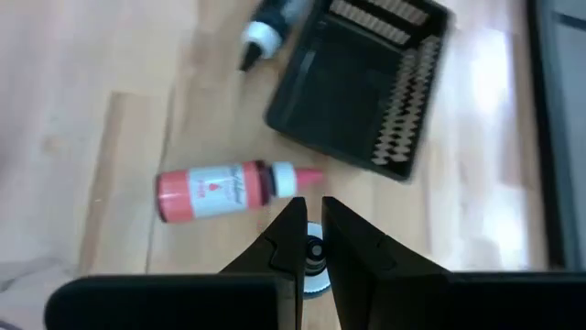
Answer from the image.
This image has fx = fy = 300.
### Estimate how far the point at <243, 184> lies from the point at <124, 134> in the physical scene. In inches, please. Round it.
The distance is about 4 inches.

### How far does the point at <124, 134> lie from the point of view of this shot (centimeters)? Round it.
Its depth is about 23 centimeters.

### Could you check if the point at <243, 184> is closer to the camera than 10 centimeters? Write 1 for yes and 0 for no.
0

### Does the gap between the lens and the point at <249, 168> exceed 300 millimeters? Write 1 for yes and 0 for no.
0

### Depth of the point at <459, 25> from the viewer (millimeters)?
316 millimeters.

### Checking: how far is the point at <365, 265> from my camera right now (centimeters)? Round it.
Maybe 6 centimeters.

